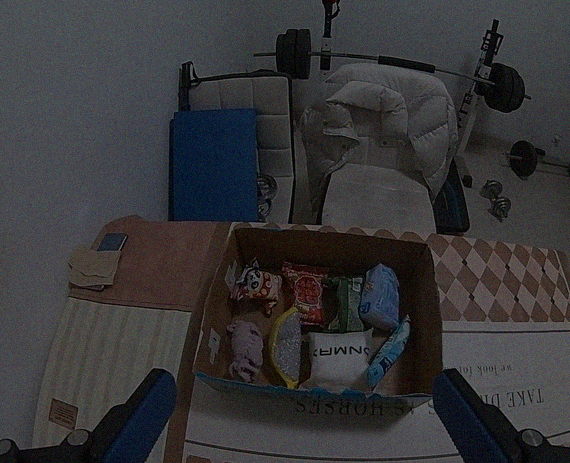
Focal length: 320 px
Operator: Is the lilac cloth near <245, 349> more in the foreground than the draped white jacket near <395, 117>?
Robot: Yes.
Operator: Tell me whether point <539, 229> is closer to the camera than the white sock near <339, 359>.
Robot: No.
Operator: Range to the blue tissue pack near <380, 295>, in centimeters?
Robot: The blue tissue pack near <380, 295> sits about 47.8 cm away.
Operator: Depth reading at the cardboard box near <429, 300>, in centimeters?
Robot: 44.6 cm or so.
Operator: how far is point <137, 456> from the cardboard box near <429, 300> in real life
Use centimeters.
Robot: Roughly 46.6 cm in a straight line.
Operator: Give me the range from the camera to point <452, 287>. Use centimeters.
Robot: The camera is 55.1 cm from point <452, 287>.
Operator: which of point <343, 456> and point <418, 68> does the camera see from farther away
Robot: Point <418, 68> is deeper.
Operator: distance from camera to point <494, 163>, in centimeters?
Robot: I'd say 199.6 cm.
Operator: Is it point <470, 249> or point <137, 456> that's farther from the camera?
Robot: That's point <470, 249>.
